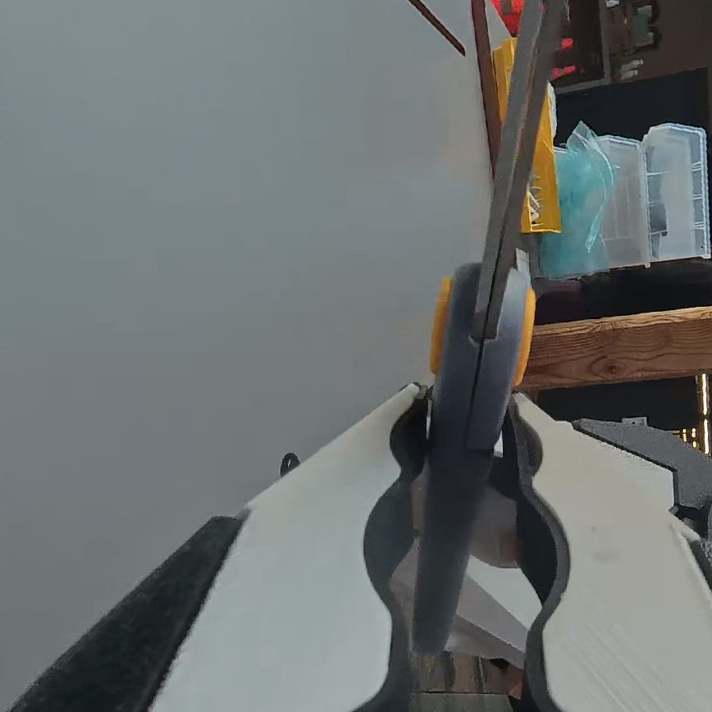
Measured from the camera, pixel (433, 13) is 4.3 feet away.
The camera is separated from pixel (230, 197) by 1.8 feet.
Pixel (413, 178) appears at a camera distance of 3.4 feet.
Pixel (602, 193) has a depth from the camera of 6.0 feet.
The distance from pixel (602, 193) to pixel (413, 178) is 3.4 feet.
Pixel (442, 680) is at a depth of 10.1 feet.
